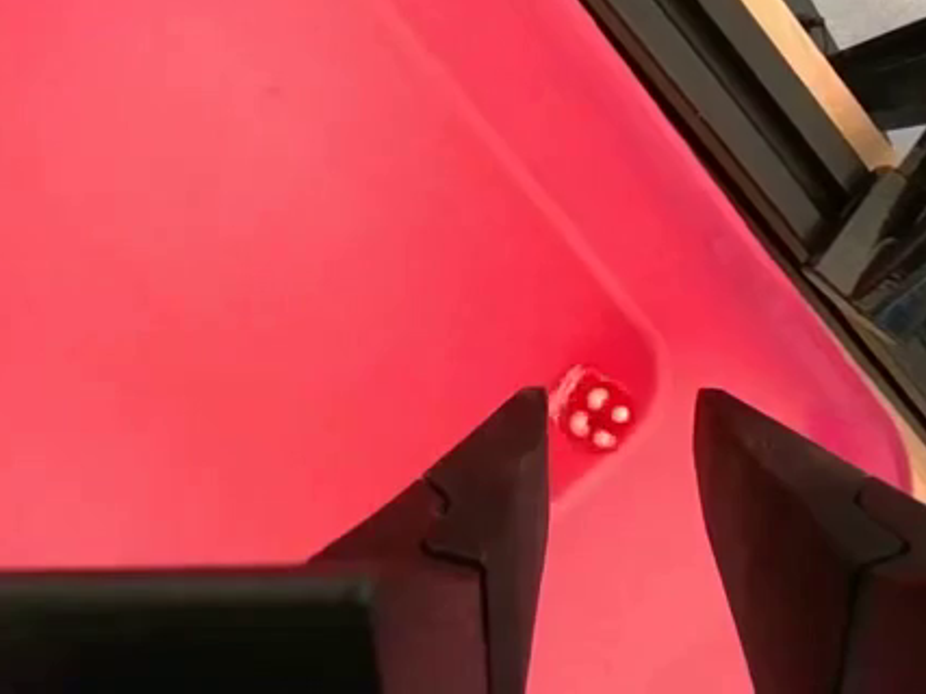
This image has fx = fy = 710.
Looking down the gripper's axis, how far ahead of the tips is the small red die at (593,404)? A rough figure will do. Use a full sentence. Projected onto the approach axis, the distance from the fingertips to the small red die at (593,404) comes to 0.04 metres.
